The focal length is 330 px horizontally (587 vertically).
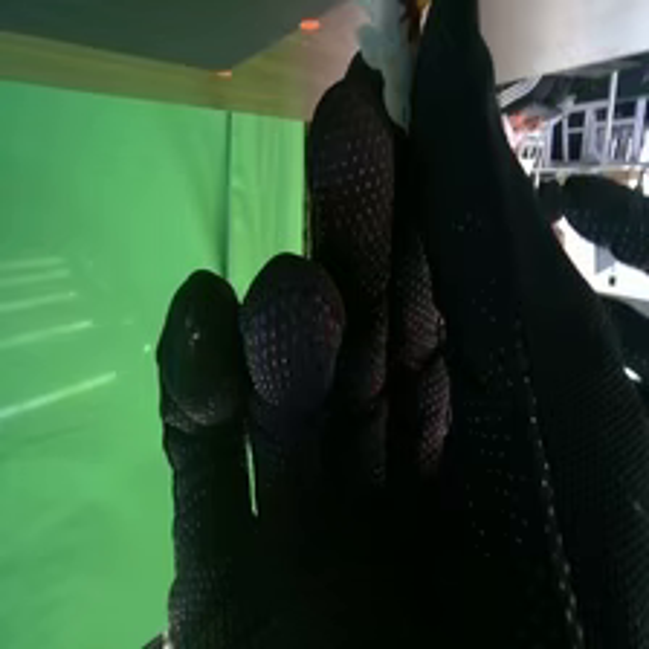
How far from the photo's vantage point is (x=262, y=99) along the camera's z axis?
0.393 m

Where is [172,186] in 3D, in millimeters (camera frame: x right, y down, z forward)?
(-504, -248, 1056)

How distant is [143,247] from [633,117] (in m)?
3.123

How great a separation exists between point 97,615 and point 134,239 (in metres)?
0.739

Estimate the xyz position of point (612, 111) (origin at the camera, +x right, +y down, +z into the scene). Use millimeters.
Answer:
(1967, -820, 2241)

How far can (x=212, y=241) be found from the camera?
3.800ft

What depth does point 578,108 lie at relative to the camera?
2.368 meters

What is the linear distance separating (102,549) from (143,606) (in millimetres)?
210

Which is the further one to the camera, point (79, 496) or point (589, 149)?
point (589, 149)

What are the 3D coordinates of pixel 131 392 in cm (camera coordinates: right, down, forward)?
(-64.8, 13.0, 107.5)

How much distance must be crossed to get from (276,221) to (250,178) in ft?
0.468

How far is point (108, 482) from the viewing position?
107.6 cm

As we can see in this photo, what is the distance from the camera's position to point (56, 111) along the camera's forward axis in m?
0.870

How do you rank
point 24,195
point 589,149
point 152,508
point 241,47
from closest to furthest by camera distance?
1. point 241,47
2. point 24,195
3. point 152,508
4. point 589,149

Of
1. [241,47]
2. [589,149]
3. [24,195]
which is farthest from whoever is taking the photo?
[589,149]

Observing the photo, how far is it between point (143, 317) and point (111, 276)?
0.115 m

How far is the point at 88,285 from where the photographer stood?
96.2cm

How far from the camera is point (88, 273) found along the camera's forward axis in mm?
958

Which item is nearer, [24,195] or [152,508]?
[24,195]

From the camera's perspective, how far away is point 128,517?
112.9 centimetres

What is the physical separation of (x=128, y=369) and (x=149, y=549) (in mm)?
398

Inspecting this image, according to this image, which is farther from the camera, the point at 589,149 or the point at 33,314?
the point at 589,149

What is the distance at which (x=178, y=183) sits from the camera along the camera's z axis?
106.6 cm
